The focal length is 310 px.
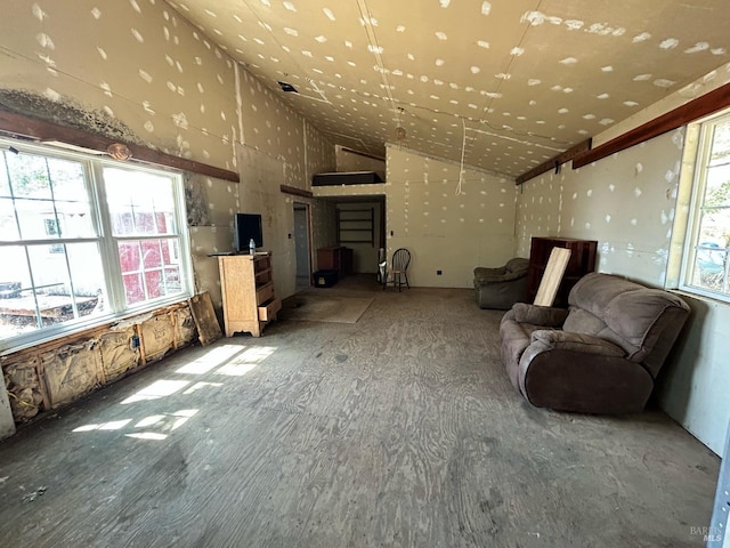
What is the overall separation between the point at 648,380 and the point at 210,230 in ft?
14.8

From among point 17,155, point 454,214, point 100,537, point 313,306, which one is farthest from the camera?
point 454,214

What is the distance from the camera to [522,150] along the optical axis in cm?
436

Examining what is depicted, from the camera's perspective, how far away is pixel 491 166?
19.0 ft

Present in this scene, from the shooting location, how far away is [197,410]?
2363 mm

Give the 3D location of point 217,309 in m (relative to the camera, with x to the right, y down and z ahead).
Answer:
(-1.96, 0.48, 4.06)

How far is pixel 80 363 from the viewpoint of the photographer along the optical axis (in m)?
2.53

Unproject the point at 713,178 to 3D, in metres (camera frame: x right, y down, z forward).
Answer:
(2.28, -0.62, 2.01)

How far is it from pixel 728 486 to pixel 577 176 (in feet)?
11.8

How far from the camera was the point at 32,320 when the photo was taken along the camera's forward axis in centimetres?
231

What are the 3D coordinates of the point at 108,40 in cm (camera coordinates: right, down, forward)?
(-221, -201, 265)

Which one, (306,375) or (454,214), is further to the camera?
(454,214)

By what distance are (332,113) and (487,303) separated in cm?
434

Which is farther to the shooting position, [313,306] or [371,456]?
[313,306]

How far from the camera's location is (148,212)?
10.7 ft

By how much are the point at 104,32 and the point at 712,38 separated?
4.23 metres

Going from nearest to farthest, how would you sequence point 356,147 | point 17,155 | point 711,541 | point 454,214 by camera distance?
point 711,541 < point 17,155 < point 454,214 < point 356,147

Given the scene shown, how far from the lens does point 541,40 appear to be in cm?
196

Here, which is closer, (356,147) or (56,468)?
(56,468)

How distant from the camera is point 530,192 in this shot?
17.9 feet

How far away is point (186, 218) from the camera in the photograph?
3.57 meters

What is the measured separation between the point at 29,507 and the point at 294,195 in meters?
5.54

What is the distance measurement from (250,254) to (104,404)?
2123 mm
